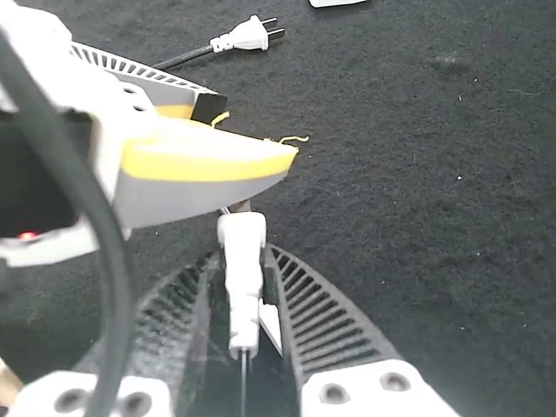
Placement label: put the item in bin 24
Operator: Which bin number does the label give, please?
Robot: Bin 24
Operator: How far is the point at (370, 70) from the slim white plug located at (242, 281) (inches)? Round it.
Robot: 8 in
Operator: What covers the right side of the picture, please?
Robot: It is a black, felt-like surface.
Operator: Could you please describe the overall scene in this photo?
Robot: Two robot grippers are working close together over a dark area. One reaches in from the left with a yellow and grey finger, while ribbed black jaws at the bottom are around a slim white item.
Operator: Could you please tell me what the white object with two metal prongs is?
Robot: A power plug
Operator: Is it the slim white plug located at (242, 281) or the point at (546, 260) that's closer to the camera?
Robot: the slim white plug located at (242, 281)
